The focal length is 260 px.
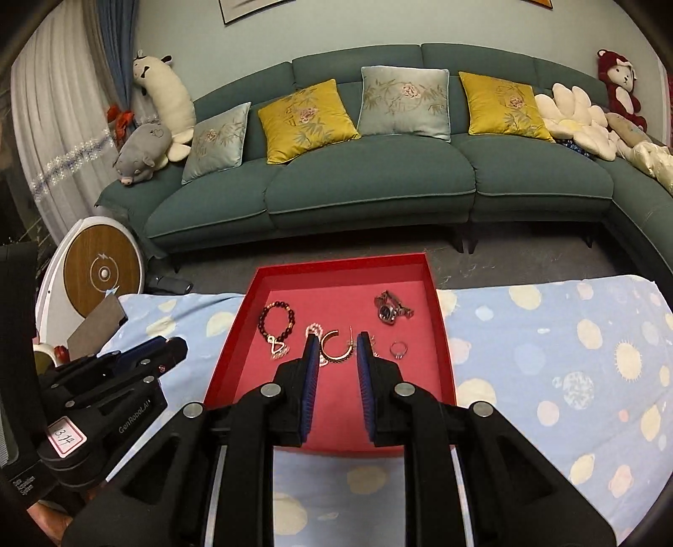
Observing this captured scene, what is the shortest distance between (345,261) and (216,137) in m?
1.177

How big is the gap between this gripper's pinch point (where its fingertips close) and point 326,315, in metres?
0.213

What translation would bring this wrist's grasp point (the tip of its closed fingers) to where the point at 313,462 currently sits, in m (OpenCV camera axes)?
(-0.024, 0.145, 0.070)

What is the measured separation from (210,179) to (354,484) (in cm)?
124.8

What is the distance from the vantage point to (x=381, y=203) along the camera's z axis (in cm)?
76.9

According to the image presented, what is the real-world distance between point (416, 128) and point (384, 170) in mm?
376

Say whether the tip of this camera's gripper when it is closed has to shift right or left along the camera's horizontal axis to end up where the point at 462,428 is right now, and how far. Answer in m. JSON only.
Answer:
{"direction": "right", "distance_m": 0.038}

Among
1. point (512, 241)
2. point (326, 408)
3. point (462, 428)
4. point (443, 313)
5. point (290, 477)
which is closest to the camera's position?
point (462, 428)

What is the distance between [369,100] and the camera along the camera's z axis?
97.8 centimetres

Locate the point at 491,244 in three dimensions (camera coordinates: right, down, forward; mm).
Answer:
(643, -118, 940)

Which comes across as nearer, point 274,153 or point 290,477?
point 290,477

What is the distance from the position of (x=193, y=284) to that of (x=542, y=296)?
133.8cm

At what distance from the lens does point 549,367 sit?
205mm

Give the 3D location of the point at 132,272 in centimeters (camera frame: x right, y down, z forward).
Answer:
(-99.8, -0.4, 97.4)

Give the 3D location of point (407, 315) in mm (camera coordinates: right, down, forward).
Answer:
(87, 53, 310)

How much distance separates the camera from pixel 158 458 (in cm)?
4.4

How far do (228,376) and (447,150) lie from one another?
917 millimetres

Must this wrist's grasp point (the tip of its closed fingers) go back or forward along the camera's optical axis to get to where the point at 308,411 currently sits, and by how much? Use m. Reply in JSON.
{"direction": "back", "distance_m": 0.050}

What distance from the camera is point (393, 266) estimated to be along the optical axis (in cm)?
34.3

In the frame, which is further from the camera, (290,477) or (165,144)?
(165,144)

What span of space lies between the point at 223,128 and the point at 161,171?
0.423 metres

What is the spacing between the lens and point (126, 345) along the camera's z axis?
0.354 metres

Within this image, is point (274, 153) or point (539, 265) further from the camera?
point (274, 153)

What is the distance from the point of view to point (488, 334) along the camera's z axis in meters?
0.263

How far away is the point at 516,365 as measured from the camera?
22.4 centimetres

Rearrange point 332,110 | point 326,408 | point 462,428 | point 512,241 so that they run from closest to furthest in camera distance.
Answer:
point 462,428 → point 326,408 → point 512,241 → point 332,110

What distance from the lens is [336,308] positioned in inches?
13.68
